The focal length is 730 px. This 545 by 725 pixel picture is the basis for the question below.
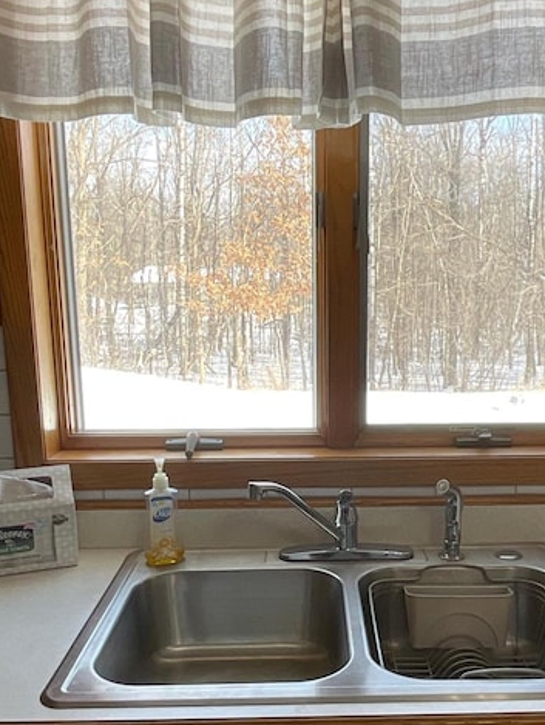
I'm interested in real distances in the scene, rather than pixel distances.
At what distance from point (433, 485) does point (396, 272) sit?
0.46 metres

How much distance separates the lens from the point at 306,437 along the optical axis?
1619 millimetres

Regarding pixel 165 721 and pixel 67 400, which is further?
pixel 67 400

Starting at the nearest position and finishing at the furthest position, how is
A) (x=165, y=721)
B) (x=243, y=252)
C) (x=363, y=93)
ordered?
(x=165, y=721) → (x=363, y=93) → (x=243, y=252)

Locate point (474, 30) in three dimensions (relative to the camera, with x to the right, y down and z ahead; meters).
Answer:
(0.35, -0.57, 1.31)

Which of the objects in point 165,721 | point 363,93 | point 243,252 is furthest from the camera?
point 243,252

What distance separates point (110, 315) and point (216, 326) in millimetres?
231

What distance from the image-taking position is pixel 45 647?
3.75 feet

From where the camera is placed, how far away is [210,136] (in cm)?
154

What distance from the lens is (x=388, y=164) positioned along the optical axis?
1.53 m

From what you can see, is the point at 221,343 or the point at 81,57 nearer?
the point at 81,57

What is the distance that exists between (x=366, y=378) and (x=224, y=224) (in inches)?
17.5

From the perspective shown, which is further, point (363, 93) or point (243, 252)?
point (243, 252)

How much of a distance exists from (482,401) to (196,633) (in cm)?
79

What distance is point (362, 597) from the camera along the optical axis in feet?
4.34

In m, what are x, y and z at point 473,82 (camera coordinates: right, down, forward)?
(0.36, -0.49, 1.32)

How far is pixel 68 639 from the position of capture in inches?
45.9

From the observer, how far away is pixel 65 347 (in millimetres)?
1637

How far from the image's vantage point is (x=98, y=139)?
5.16 ft

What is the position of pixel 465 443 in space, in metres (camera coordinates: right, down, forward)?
(0.42, 0.18, 1.56)

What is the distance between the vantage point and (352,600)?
1293 mm

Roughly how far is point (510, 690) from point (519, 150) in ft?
3.50

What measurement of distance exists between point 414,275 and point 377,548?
581mm
